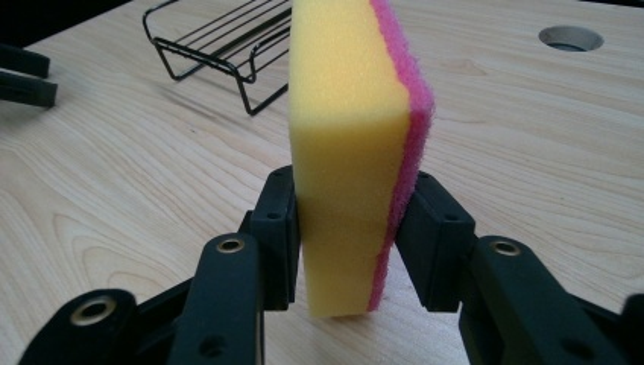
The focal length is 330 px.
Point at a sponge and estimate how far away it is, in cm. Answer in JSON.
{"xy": [360, 99], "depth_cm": 5.6}
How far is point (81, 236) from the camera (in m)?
0.206
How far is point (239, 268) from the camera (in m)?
0.062
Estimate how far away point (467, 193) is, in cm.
19.6
